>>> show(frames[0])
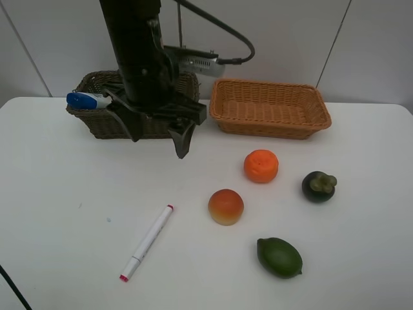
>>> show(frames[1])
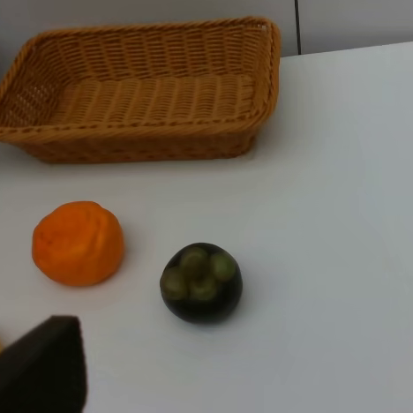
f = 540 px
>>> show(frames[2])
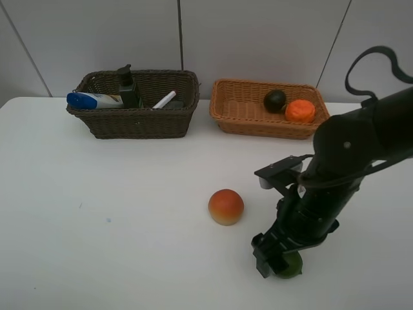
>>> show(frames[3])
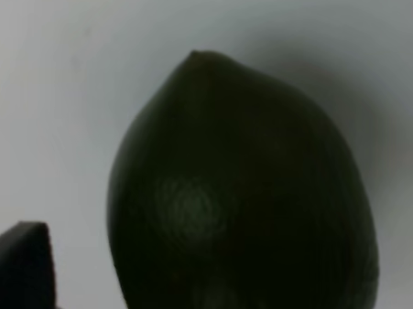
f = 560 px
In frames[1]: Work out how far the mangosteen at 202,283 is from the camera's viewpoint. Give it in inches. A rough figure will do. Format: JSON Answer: {"estimate_in": 15}
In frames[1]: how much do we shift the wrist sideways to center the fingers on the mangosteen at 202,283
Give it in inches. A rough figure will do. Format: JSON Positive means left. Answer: {"left_in": 2}
